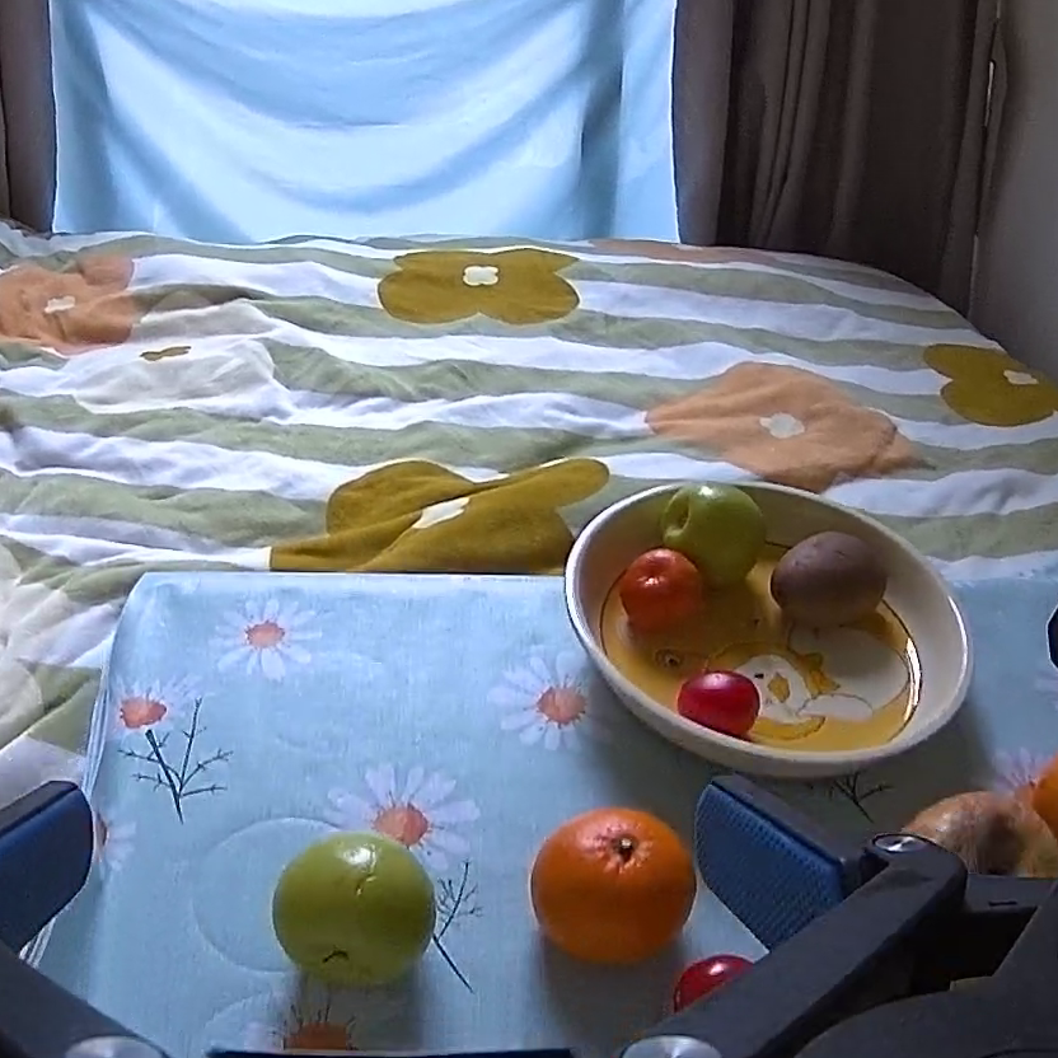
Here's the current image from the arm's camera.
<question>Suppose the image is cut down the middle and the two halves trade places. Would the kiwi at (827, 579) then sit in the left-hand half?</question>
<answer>yes</answer>
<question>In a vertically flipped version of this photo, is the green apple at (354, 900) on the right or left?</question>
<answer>left</answer>
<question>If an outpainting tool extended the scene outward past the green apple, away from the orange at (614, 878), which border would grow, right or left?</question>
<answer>left</answer>
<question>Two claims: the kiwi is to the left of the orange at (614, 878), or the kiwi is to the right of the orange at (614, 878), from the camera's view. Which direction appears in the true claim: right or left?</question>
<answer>right</answer>
